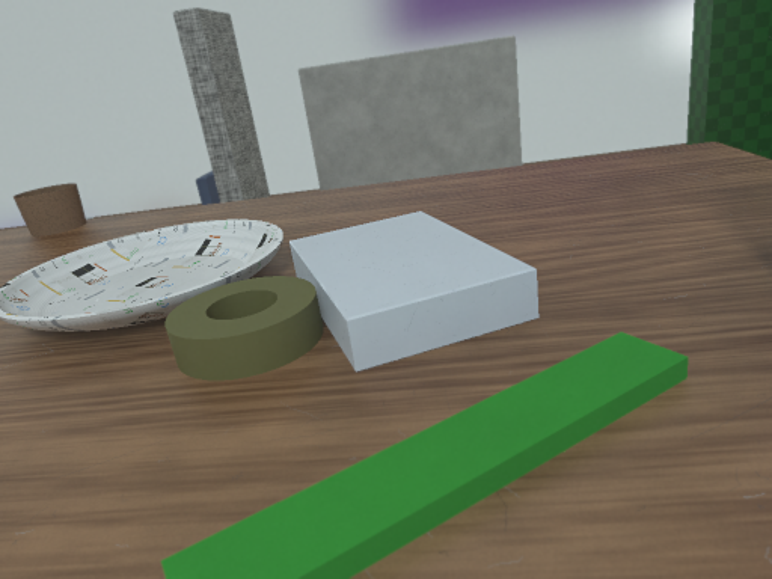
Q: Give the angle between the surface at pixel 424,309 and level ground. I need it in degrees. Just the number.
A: 90
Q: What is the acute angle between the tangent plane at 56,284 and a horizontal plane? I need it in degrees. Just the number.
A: 31
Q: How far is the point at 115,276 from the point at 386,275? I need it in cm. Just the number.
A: 22.1
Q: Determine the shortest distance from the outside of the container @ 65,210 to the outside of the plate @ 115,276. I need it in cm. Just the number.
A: 18.9
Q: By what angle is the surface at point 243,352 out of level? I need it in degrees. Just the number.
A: 90
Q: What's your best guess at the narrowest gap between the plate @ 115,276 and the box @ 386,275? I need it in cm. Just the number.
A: 0.8
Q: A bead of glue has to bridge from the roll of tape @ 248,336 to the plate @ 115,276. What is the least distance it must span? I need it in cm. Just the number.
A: 0.5
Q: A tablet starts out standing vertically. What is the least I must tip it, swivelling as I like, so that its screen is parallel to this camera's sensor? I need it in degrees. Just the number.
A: 22
